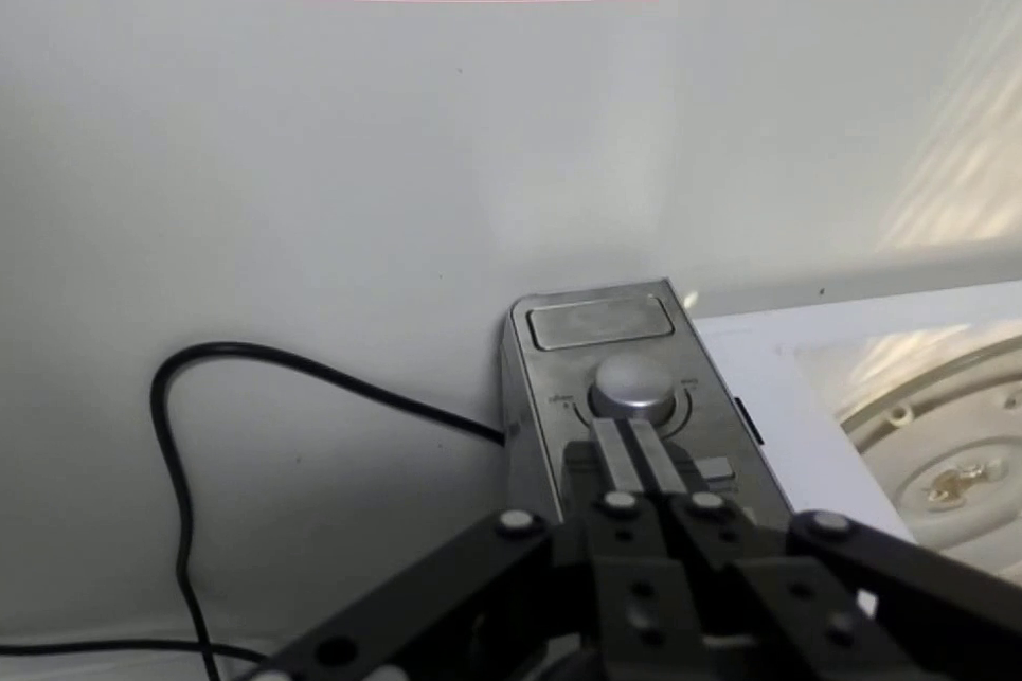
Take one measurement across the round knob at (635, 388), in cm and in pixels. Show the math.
True size ≈ 3.0 cm
Edges: (592, 383), (674, 393)
Size in pixels = √((674 − 592)² + (393 − 383)²) = 83 px
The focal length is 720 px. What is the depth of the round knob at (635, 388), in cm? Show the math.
Distance from the camera = focal length × true size / size in pixels = 720 × 3.0 / 83 = 26.0 cm
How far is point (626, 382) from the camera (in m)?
0.28
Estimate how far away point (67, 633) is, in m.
0.50
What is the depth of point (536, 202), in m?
0.32
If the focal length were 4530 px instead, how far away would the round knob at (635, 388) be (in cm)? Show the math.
Distance from the camera = focal length × true size / size in pixels = 4530 × 3.0 / 83 = 163.7 cm
